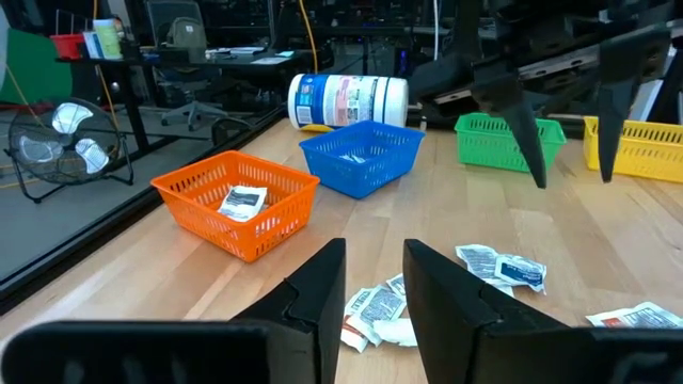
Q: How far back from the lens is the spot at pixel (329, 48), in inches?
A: 97.5
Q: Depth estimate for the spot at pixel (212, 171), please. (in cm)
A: 43.6
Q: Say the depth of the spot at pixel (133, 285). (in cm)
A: 31.3
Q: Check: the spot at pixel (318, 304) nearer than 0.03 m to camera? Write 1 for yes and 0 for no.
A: 0
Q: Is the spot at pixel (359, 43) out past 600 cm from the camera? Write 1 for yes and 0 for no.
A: 0
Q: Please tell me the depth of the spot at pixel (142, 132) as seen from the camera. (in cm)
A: 233.4
